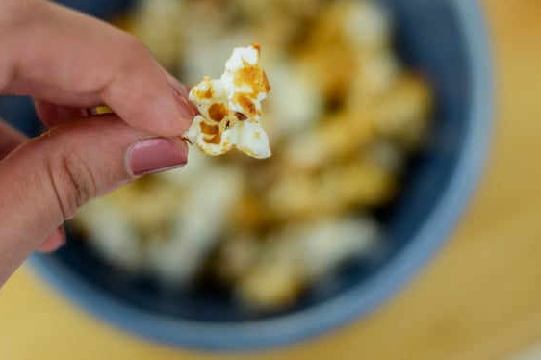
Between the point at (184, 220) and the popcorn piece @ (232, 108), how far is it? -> It's about 13.8 centimetres.
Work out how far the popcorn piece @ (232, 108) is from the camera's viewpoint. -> Maybe 28.9 centimetres.
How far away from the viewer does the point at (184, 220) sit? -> 42.1 centimetres or so.
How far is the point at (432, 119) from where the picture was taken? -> Estimated at 41.8 centimetres.
